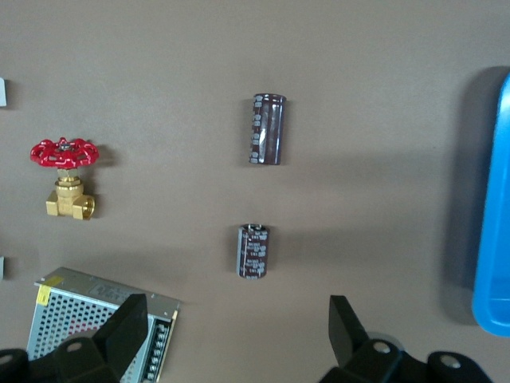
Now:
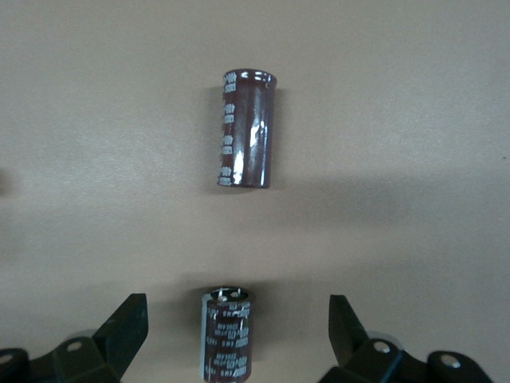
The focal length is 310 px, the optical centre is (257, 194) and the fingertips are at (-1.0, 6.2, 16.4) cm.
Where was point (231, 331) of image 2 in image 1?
[256, 247]
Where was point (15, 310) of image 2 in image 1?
[125, 235]
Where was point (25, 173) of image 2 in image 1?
[130, 152]
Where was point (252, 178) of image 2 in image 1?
[270, 159]
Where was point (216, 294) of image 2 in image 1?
[246, 227]
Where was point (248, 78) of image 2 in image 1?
[268, 99]
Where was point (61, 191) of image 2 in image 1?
[152, 164]
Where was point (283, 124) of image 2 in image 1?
[290, 124]
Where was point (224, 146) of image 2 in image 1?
[253, 139]
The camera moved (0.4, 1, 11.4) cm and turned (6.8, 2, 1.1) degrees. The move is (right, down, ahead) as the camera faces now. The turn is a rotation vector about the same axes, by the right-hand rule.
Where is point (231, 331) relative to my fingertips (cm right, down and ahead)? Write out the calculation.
Match in image 1: (256, 247)
Lens distortion: small
With the camera's turn undone = (256, 247) rotated by (-6.8, -2, -1.1) degrees = (246, 286)
Parallax in y = 286 - 331 = -45 px
Pixels from centre = 286 - 194 = 92 px
Depth = (focal length * move down - pixels from centre * move ahead) / parallax = (310 * 1 - 92 * 11.4) / (-45) = (310 - 1048.8) / (-45) = -738.8 / (-45) = 16.4 cm
Right of the camera = (x - centre x) * depth / focal length = (231 - 257) * 16.4 / 310 = -1.4 cm
Down from the camera = (y - centre y) * depth / focal length = (331 - 194) * 16.4 / 310 = 7.2 cm
Offset = (right, down, depth) - fingertips = (-1.4, 7.2, 16.4) - (-1.0, 6.2, 16.4) = (-0.4, 1.0, 0.0) cm
Between the fingers? maybe
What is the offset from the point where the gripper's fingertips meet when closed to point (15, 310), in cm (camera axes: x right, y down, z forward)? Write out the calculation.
Match in image 1: (125, 235)
Lens distortion: small
With the camera's turn undone = (125, 235) rotated by (-6.8, -2, -1.1) degrees = (110, 277)
Parallax in x = 110 - 15 = 95 px
Pixels from centre = 110 - 257 = -147 px
Depth = (focal length * move right - pixels from centre * move ahead) / parallax = (310 * 0.4 - (-147) * 11.4) / 95 = (124 - (-1675.8)) / 95 = 1799.8 / 95 = 18.9 cm
Right of the camera = (x - centre x) * depth / focal length = (15 - 257) * 18.9 / 310 = -14.8 cm
Down from the camera = (y - centre y) * depth / focal length = (310 - 194) * 18.9 / 310 = 7.1 cm
Offset = (right, down, depth) - fingertips = (-14.8, 7.1, 18.9) - (-1.0, 6.2, 16.4) = (-13.8, 0.9, 2.5) cm
Between the fingers? no
